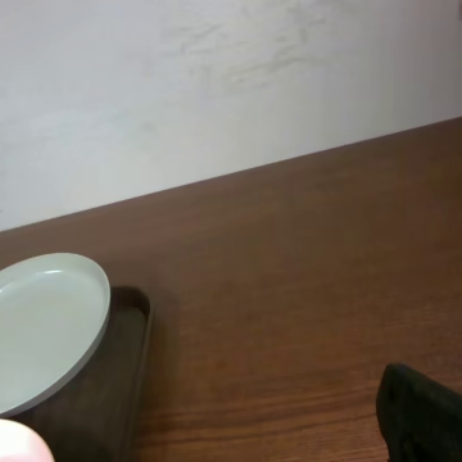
How far is it from the fingertips to the brown tray @ (84,421)? Answer in a sentence.

I estimate 24.4cm.

